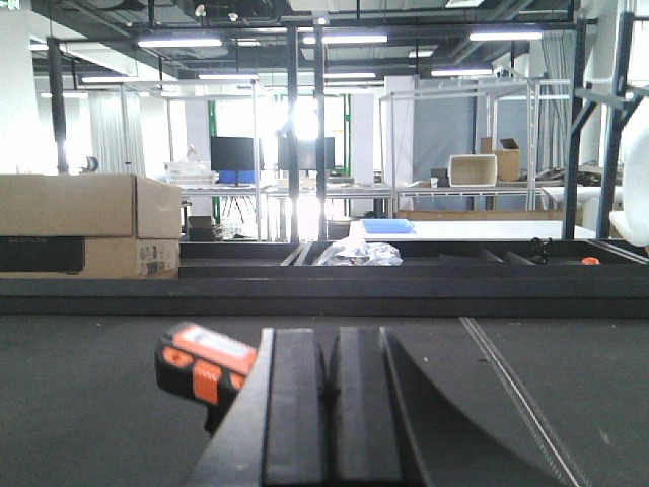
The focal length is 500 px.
how far apart point <535, 254> and the scanner gun @ <201, 367>
(A) 173.2 centimeters
(B) 97.4 centimeters
(C) 547.5 centimeters
(D) 307.9 centimeters
Answer: (A) 173.2 centimeters
What's the depth of point <370, 411> in this frame?
(A) 8.4 centimeters
(B) 17.7 centimeters
Answer: (A) 8.4 centimeters
Need depth of the scanner gun @ <201, 367> from the camera.
(A) 39.3 centimeters
(B) 6.5 centimeters
(C) 11.9 centimeters
(D) 21.6 centimeters
Answer: (A) 39.3 centimeters
Can you tell how far point <334, 277> is from the camera?
(A) 125.6 centimeters
(B) 69.1 centimeters
Answer: (A) 125.6 centimeters
From the camera's viewpoint, is point <305, 387> closer in than point <564, 254>?
(A) Yes
(B) No
Answer: (A) Yes
Along the optical axis, what's the offset from point <455, 461> to point <29, 333>?
(A) 15.1 centimeters
(B) 49.0 centimeters
(C) 88.3 centimeters
(D) 27.2 centimeters
Answer: (C) 88.3 centimeters
What's the range from the camera to point <535, 254>?
(A) 188.2 centimeters
(B) 836.4 centimeters
(C) 396.8 centimeters
Answer: (A) 188.2 centimeters
